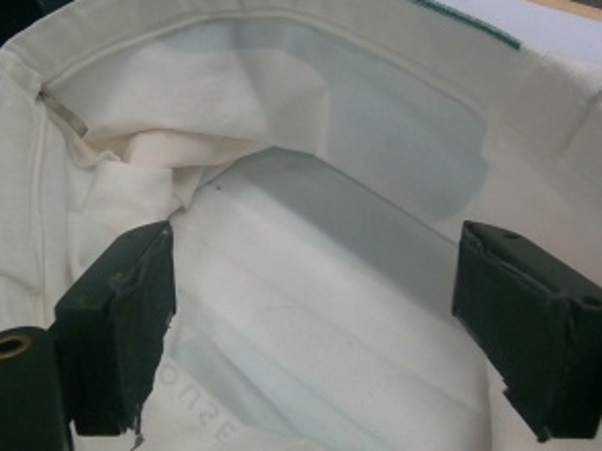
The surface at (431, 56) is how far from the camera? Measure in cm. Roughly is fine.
18 cm
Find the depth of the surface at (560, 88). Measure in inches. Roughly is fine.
5 in
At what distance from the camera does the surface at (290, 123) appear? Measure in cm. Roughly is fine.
26 cm
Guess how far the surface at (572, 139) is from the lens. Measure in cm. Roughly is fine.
14 cm
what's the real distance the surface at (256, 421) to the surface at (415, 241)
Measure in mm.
128 mm
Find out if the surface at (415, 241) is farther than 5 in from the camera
yes
